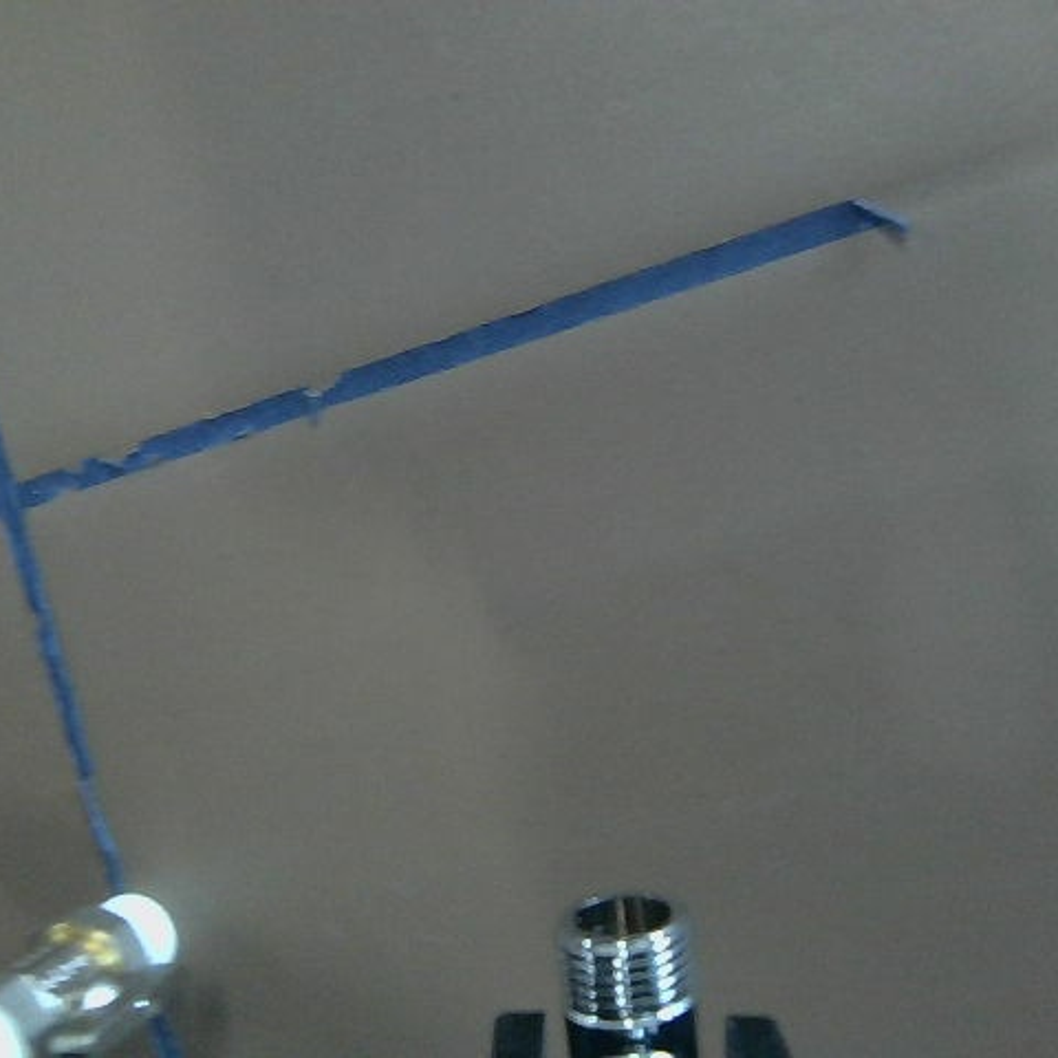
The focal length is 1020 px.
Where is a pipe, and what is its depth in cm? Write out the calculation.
Position in the image: (624, 962)
Endpoints: (562, 981), (690, 973)
Apparent span = sqrt((690 - 562)^2 + (981 - 973)^2) = 128 px
Actual span ≈ 2.2 cm
Depth = focal length * actual span / apparent span = 1020 * 2.2 / 128 = 17.5 cm
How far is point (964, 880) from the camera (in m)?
0.30
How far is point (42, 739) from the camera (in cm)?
37.1
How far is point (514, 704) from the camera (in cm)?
32.6
